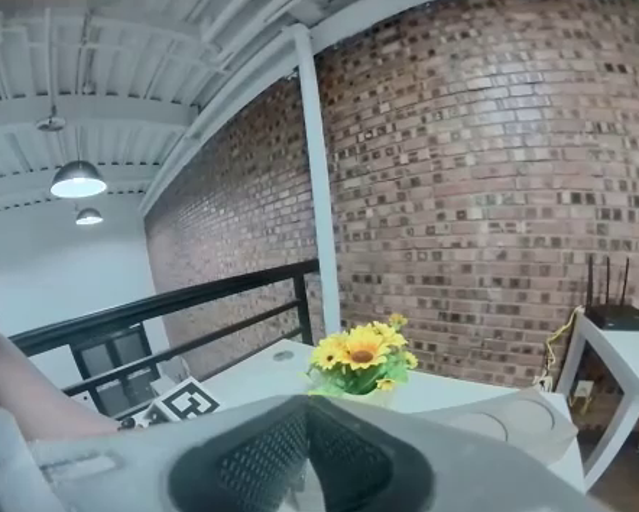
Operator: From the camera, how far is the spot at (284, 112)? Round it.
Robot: 5 feet
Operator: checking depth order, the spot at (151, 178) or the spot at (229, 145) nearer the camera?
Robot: The spot at (229, 145)
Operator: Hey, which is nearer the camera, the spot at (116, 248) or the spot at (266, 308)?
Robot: The spot at (266, 308)
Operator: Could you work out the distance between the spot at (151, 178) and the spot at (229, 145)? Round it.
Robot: 8 feet
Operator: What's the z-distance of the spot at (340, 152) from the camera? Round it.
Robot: 4 feet
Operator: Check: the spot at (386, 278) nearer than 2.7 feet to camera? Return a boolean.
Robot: False
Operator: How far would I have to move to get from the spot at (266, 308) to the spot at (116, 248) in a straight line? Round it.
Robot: 14 feet
